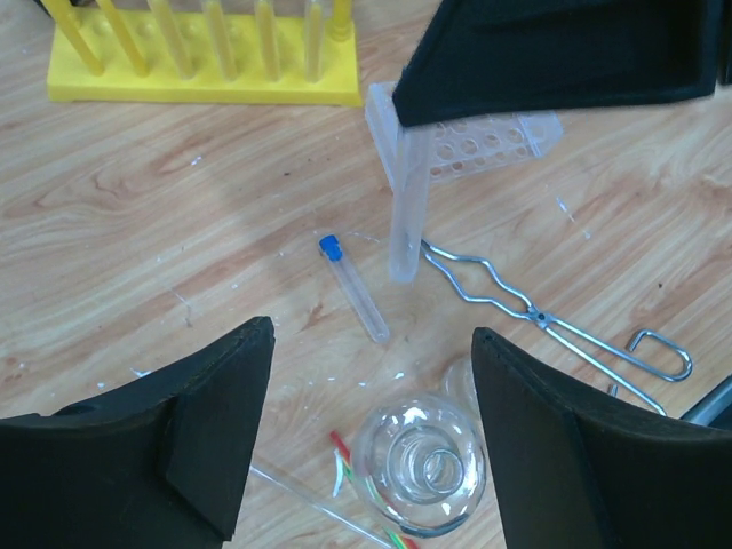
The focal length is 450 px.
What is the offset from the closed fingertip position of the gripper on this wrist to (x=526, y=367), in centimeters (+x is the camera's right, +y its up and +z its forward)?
(3.7, -0.2, -4.5)

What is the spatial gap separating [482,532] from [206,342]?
21.9 centimetres

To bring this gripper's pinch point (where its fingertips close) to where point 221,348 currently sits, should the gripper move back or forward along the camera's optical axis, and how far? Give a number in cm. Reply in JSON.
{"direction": "back", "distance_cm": 3.5}

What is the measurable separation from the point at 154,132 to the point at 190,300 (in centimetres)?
13.7

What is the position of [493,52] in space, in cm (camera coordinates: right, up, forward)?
(3.1, 5.9, 11.5)

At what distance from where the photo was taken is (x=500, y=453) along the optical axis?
0.114 meters

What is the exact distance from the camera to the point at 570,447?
0.074 meters

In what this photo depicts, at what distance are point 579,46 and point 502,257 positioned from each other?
0.243 meters

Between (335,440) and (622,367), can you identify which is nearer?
(335,440)

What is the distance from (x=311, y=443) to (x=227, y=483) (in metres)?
0.193

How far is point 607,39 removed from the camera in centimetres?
10.3

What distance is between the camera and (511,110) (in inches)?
4.86

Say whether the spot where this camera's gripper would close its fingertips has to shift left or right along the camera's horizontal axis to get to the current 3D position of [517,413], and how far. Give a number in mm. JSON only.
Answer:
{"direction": "right", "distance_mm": 34}

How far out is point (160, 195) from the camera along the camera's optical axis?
0.324 meters

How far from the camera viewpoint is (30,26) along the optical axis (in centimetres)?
35.0

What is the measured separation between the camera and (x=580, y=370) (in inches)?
12.73

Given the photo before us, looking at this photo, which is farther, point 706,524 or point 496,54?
point 496,54

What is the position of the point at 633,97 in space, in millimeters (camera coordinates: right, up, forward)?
(61, 42, 103)

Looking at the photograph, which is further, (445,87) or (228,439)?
(445,87)

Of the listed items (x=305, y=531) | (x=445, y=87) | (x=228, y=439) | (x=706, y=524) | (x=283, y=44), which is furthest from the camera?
(x=283, y=44)

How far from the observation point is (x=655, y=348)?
1.097 ft

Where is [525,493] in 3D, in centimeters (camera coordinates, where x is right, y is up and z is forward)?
(3.3, -4.6, 9.5)

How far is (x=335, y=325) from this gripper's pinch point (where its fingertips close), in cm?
16.6

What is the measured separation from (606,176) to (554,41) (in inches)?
12.07

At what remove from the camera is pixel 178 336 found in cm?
29.8

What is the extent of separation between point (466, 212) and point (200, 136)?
21.3 cm

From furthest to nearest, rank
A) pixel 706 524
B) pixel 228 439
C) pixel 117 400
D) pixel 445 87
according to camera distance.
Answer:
1. pixel 445 87
2. pixel 228 439
3. pixel 117 400
4. pixel 706 524
